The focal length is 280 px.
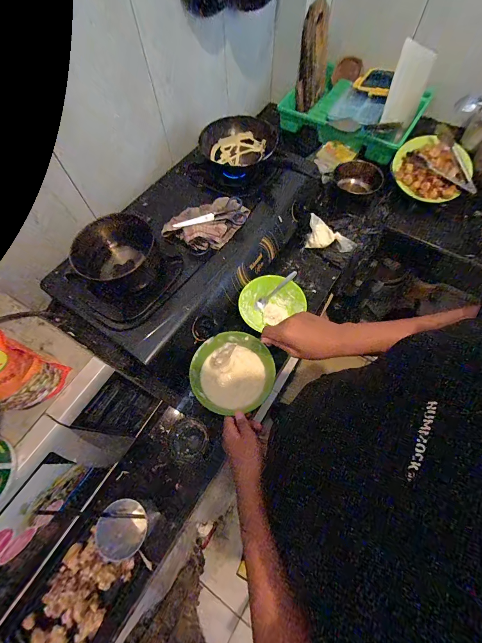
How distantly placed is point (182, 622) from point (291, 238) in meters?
1.415

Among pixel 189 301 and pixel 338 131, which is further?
pixel 338 131

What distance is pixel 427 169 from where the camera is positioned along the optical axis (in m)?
0.801

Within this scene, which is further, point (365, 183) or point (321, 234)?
point (365, 183)

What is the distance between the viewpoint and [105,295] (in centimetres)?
59.5

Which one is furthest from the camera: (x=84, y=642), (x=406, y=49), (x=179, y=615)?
(x=179, y=615)

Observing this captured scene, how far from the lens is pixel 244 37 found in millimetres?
879

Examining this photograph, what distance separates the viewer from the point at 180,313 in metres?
0.619

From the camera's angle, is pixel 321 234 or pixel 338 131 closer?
pixel 321 234

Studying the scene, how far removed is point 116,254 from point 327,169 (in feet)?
2.401

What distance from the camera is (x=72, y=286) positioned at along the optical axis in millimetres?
611

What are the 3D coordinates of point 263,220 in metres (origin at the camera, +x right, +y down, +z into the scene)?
(0.061, -0.270, 0.758)

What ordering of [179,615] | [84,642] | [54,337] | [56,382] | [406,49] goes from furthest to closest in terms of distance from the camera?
1. [179,615]
2. [406,49]
3. [84,642]
4. [54,337]
5. [56,382]

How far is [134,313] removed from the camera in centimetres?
59.7

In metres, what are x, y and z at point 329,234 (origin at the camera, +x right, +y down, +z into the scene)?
(0.243, -0.237, 0.771)

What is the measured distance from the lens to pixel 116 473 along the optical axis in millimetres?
554

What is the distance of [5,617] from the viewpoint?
0.466m

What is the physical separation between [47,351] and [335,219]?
2.421 feet

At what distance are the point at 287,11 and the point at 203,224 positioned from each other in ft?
2.625

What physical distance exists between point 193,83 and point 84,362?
36.22 inches

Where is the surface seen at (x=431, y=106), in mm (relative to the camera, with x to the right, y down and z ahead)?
(688, -779, 1020)

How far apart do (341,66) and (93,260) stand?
1143mm

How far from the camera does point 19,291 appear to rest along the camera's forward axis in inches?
24.83
